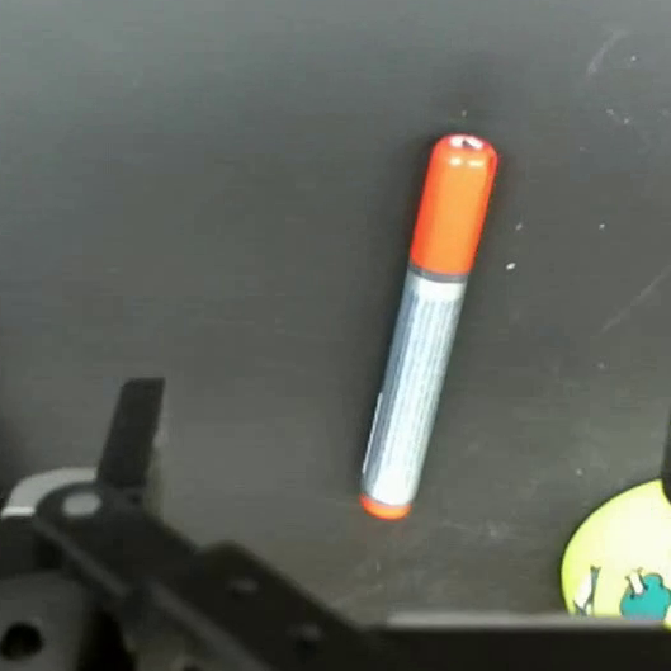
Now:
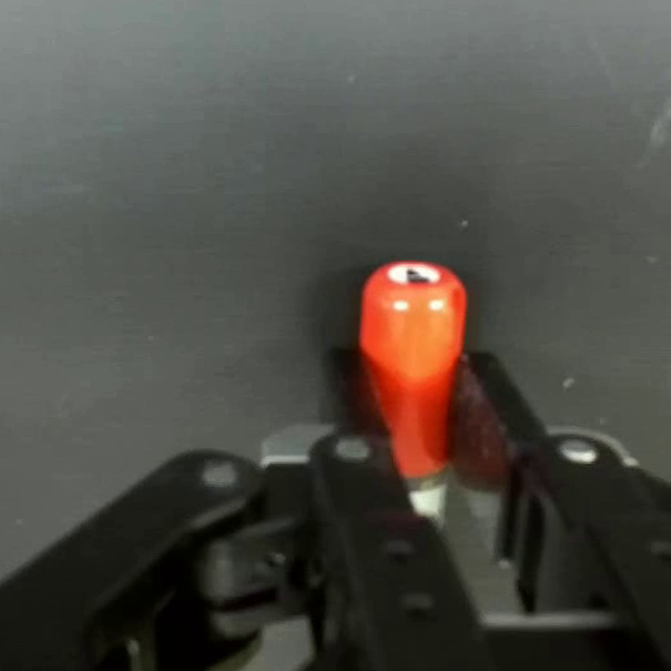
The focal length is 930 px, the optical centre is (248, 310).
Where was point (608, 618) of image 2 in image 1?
on the gripper
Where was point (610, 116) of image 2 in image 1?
[564, 52]
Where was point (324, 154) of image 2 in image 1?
[379, 59]
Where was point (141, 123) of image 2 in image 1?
[266, 27]
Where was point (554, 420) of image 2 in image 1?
[507, 251]
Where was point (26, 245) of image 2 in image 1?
[181, 99]
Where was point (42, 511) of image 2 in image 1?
[165, 280]
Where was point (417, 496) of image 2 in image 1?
[413, 287]
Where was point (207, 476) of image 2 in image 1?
on the gripper
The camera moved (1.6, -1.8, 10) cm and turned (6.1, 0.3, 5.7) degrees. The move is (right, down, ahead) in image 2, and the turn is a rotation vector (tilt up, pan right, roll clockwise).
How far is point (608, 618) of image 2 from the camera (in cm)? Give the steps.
Same point in image 1: it moves with the camera, so can't triangulate
Depth ≈ 9.6 cm
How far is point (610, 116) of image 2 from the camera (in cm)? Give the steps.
Same point in image 1: (564, 52)
Lens distortion: small
Without the rotation = (564, 52) rotated by (-6.1, -0.3, -5.7) degrees = (529, 127)
Shift in x = 529 − 610 = -81 px
Pixels from centre = 529 − 248 = 281 px
Depth = (focal length × move right − pixels from centre × move ahead) ÷ shift = (930 × 1.6 − 281 × 10) ÷ (-81) = (1488 − 2810) ÷ (-81) = -1322 ÷ (-81) = 16.3 cm
